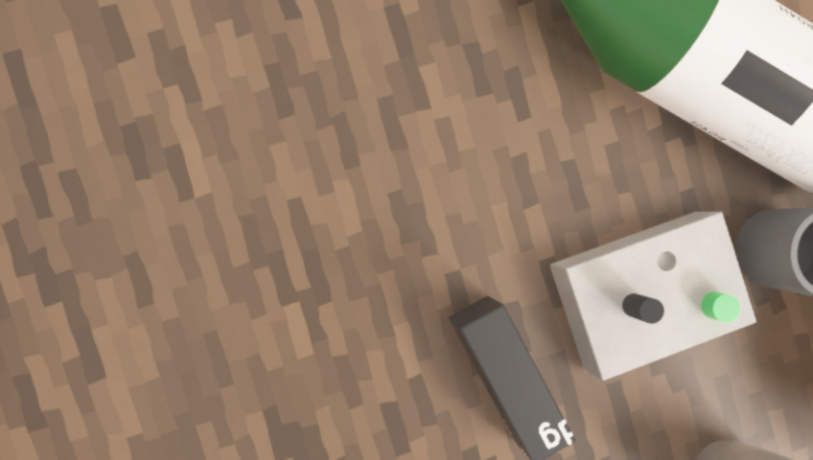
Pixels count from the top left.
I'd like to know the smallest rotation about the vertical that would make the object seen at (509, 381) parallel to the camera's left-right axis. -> Roughly 62°
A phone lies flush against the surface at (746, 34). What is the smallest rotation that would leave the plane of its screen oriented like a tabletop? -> Roughly 1°
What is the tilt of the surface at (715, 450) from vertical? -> Roughly 10°
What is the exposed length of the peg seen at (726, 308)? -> Roughly 12 millimetres
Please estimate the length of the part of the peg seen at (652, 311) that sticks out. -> Roughly 20 millimetres
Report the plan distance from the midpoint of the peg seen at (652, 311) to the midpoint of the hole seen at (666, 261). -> Roughly 29 millimetres
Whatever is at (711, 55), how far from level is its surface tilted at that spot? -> Roughly 27°
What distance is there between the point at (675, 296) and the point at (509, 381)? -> Roughly 99 millimetres
